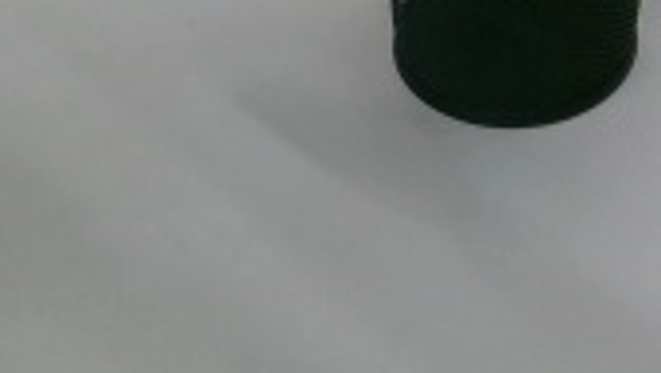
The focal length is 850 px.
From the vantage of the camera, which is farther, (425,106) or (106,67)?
(106,67)

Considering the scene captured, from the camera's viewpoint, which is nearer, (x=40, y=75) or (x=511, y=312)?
(x=511, y=312)

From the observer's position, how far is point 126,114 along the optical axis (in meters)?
0.317

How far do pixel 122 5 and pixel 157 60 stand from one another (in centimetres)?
4.4

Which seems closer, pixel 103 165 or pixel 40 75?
pixel 103 165

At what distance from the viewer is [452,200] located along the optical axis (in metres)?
0.271

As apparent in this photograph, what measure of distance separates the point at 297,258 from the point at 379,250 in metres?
0.025

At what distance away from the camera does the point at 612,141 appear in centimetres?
27.5

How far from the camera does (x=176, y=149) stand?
302 millimetres

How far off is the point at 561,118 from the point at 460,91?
34 millimetres

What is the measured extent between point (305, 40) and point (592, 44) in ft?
0.358

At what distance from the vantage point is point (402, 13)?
0.277 m

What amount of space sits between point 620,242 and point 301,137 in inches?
4.23

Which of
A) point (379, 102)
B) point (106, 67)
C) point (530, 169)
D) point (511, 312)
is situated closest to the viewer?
point (511, 312)

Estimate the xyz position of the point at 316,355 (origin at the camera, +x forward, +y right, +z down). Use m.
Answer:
(0.245, -0.005, 0.048)

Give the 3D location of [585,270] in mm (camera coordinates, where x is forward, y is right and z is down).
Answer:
(250, 71, 23)

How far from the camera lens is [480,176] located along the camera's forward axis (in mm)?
275

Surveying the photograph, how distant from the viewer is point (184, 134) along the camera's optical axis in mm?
306

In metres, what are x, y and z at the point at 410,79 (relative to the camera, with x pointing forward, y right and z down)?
(0.298, 0.027, -0.038)

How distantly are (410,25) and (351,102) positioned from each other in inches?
1.59

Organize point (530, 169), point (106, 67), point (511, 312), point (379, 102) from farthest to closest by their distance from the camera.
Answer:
point (106, 67)
point (379, 102)
point (530, 169)
point (511, 312)

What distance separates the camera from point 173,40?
1.112ft

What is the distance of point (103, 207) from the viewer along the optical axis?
291 millimetres
